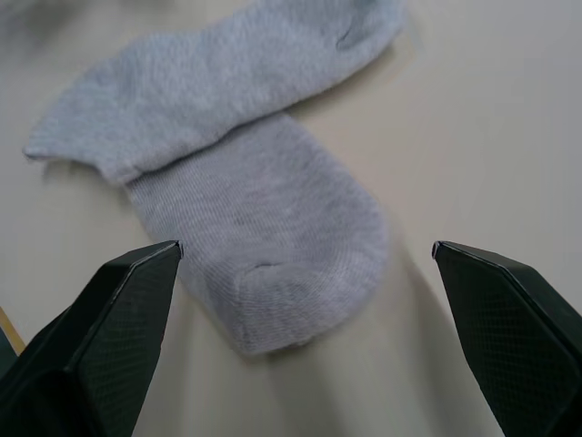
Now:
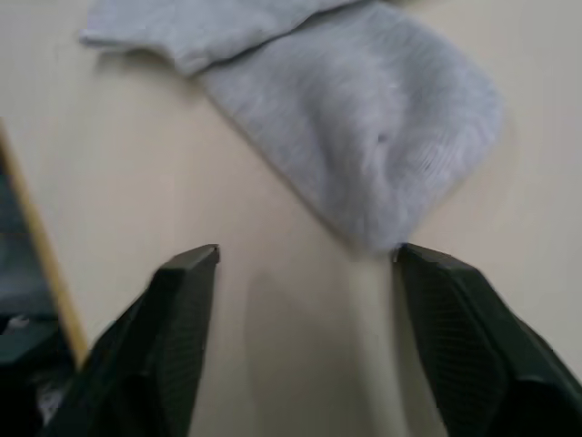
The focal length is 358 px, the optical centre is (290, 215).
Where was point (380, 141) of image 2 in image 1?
moved
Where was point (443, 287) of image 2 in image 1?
on the gripper
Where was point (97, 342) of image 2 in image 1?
on the gripper
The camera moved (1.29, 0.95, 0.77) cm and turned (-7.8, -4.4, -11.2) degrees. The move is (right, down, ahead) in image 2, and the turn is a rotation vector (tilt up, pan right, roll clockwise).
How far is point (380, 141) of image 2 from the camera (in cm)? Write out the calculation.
In image 1: it moved, so can't triangulate
Depth ≈ 9.8 cm
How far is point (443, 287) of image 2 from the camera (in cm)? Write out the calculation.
In image 1: it moves with the camera, so can't triangulate
Depth ≈ 7.2 cm
